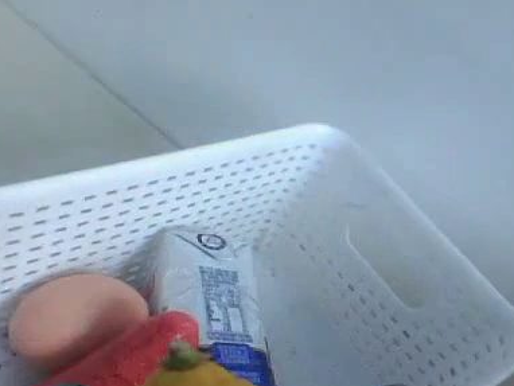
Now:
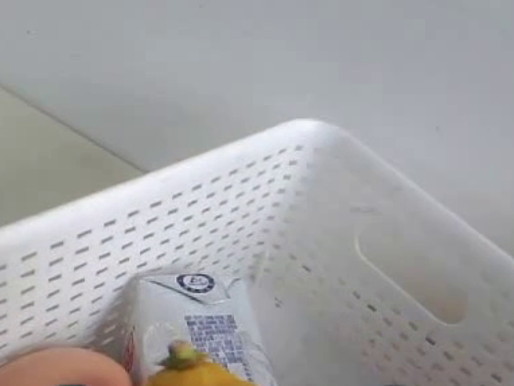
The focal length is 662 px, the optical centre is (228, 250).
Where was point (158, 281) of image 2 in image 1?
[180, 235]
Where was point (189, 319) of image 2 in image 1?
[201, 268]
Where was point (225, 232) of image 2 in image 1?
[239, 206]
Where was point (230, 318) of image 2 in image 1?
[235, 273]
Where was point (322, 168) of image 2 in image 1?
[328, 165]
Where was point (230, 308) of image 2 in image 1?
[236, 266]
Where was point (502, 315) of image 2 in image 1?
[454, 306]
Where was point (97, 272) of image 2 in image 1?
[135, 220]
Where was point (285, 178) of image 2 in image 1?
[297, 169]
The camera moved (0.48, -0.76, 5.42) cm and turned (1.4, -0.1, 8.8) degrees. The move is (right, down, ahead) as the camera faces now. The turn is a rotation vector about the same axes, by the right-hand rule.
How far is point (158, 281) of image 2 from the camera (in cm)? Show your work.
In image 1: (180, 235)
Lens distortion: small
With the camera's turn undone = (180, 235) rotated by (-1.4, 0.1, -8.8) degrees = (181, 259)
Parallax in x = 181 − 158 = 23 px
Pixels from centre = 181 − 228 = -47 px
Depth = (focal length × move right − pixels from centre × move ahead) / parallax = (662 × 0.48 − (-47) × 5.42) / 23 = (317.76 − (-254.74)) / 23 = 572.5 / 23 = 24.9 cm
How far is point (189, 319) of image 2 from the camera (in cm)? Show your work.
In image 1: (201, 268)
Lens distortion: small
With the camera's turn undone = (201, 268) rotated by (-1.4, 0.1, -8.8) degrees = (206, 288)
Parallax in y = 288 − 319 = -31 px
Pixels from centre = 288 − 250 = 38 px
Depth = (focal length × move down − pixels from centre × move ahead) / parallax = (662 × (-0.76) − 38 × 5.42) / (-31) = (-503.12 − 205.96) / (-31) = -709.08 / (-31) = 22.9 cm
